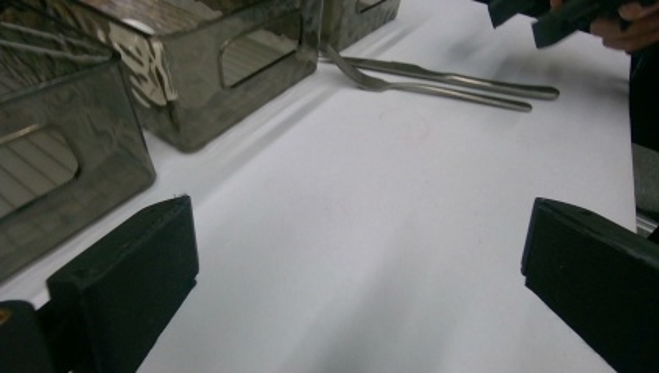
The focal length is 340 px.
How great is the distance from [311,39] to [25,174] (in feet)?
0.686

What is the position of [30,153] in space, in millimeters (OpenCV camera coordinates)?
(-177, -20, 198)

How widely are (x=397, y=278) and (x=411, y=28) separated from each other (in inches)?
12.63

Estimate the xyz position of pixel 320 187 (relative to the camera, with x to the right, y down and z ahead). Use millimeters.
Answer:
(-6, 0, 214)

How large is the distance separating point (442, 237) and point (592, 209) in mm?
119

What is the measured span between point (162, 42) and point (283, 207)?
10.5 centimetres

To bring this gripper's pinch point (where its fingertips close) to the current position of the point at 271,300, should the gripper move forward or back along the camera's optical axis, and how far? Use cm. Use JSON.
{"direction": "forward", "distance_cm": 4.9}

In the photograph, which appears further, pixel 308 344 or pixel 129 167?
pixel 129 167

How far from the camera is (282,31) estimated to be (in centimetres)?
33.0

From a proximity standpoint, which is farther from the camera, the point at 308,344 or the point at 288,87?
the point at 288,87

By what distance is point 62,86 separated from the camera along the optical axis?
0.131 m

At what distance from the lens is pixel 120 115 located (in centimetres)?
15.7

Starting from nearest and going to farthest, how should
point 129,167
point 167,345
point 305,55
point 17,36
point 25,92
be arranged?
point 25,92
point 167,345
point 129,167
point 17,36
point 305,55

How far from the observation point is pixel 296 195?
20.8 centimetres

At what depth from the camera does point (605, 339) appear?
2.64 inches

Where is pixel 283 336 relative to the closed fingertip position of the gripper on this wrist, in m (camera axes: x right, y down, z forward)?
(-0.030, 0.060, 0.039)

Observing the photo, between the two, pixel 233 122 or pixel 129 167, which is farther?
pixel 233 122

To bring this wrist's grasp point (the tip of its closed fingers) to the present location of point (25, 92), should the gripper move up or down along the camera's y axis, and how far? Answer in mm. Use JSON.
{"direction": "up", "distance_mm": 42}

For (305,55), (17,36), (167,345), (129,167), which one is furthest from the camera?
(305,55)

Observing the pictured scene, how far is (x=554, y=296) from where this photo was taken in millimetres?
78

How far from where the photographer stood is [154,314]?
2.71 inches

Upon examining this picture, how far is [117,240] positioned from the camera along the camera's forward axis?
2.57 inches

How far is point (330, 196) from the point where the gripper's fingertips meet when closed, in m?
0.097

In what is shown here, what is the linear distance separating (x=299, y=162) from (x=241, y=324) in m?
0.109

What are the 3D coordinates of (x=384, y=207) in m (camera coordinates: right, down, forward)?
(0.034, 0.013, 0.210)

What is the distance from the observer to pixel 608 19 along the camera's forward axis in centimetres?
27.2

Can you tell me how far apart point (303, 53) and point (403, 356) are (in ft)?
0.745
